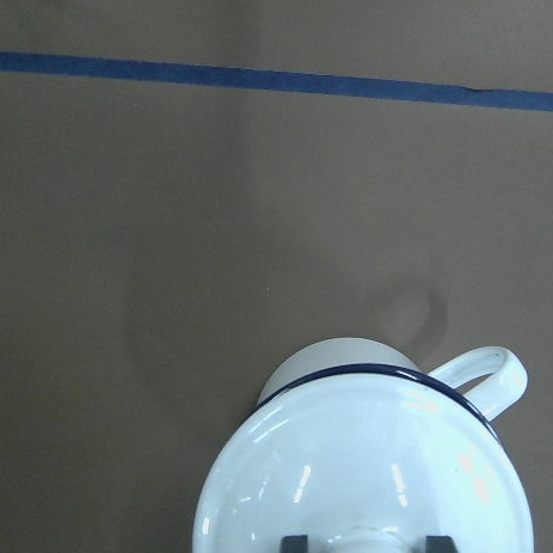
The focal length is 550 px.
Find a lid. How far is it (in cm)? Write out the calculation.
Position in the image: (363, 469)
Edge pixels: (215, 462), (509, 462)
Span in pixels = 509 - 215 = 294 px
Real span ≈ 9.3 cm
Depth = focal length * real span / span in pixels = 550 * 9.3 / 294 = 17.4 cm
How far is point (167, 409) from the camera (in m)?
0.288
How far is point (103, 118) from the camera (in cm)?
28.0
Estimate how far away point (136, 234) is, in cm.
28.3
